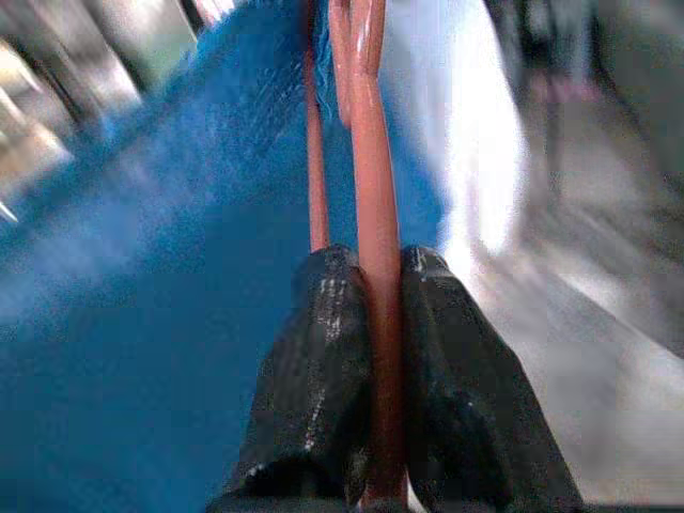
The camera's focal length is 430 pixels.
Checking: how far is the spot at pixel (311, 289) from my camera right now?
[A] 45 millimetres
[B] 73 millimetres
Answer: B
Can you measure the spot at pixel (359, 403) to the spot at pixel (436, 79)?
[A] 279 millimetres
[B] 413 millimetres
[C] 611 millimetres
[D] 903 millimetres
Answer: C
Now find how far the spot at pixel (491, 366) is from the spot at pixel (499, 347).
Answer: 4 millimetres
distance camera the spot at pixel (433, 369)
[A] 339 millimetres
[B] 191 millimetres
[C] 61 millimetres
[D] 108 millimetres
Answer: C
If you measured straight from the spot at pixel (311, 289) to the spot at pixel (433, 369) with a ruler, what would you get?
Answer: 24 millimetres
